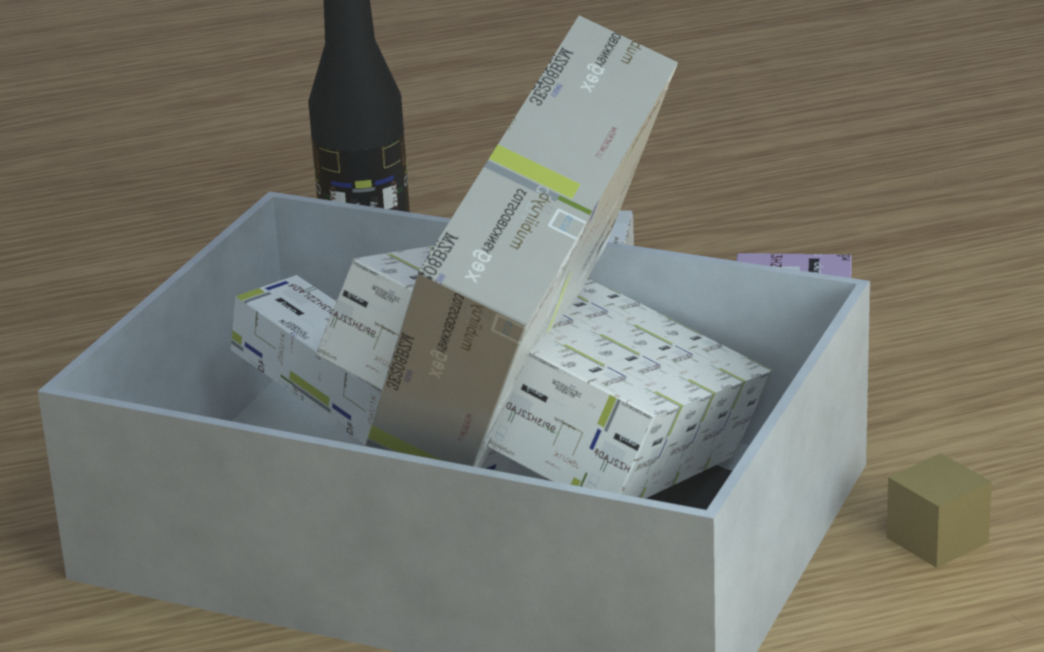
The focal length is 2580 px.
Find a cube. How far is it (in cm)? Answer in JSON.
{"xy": [939, 509], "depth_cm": 138.0}
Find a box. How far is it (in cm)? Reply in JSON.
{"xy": [519, 245], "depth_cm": 124.2}
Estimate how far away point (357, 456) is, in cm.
130.2
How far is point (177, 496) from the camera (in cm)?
136.4
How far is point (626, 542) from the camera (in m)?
1.258
